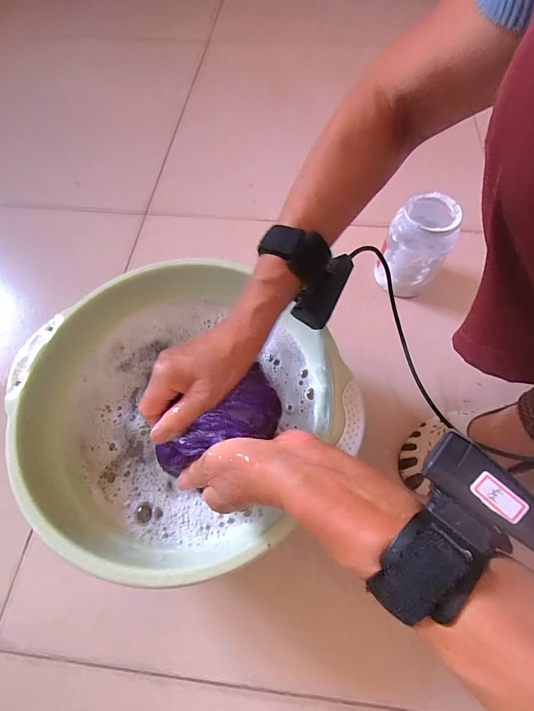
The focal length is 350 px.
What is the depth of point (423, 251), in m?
0.460
